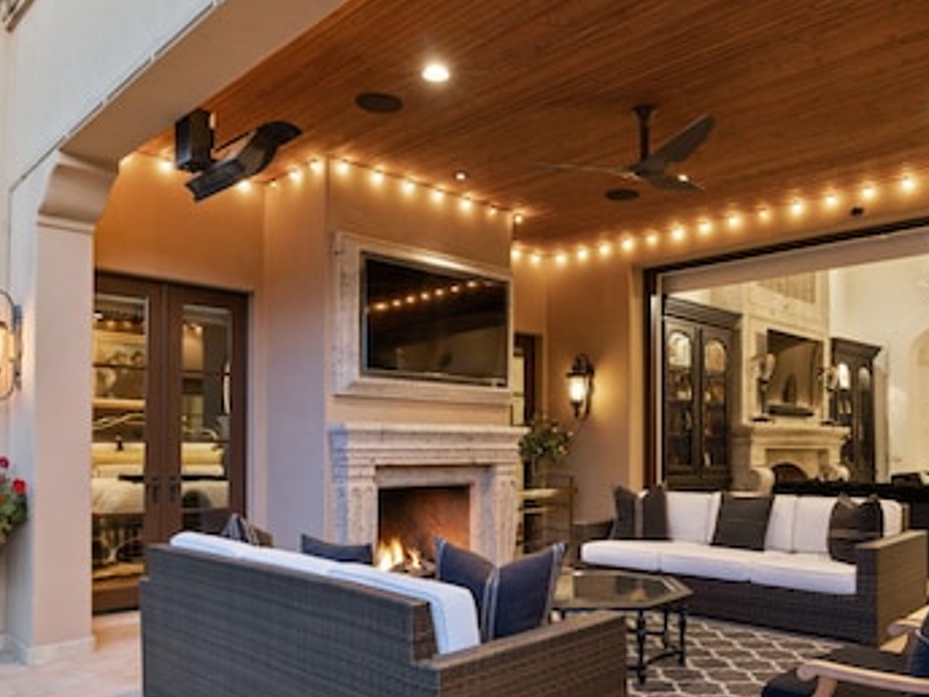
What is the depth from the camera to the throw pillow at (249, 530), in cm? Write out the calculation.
Edge pixels: (224, 523), (274, 542)
True span parallel to the image plane ≈ 26.7 cm
Span in pixels = sqrt((274 - 224)^2 + (542 - 523)^2) = 53 px
Focal length ≈ 760 px
Distance = focal length * true span / span in pixels = 760 * 26.7 / 53 = 382.9 cm
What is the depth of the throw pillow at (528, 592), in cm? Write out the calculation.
Edge pixels: (564, 544), (484, 641)
True span parallel to the image plane ≈ 45.0 cm
Span in pixels = sqrt((564 - 484)^2 + (641 - 544)^2) = 126 px
Distance = focal length * true span / span in pixels = 760 * 45.0 / 126 = 271.4 cm
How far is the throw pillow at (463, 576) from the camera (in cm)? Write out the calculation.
Edge pixels: (436, 538), (484, 640)
True span parallel to the image plane ≈ 42.8 cm
Span in pixels = sqrt((484 - 436)^2 + (640 - 538)^2) = 113 px
Distance = focal length * true span / span in pixels = 760 * 42.8 / 113 = 287.9 cm
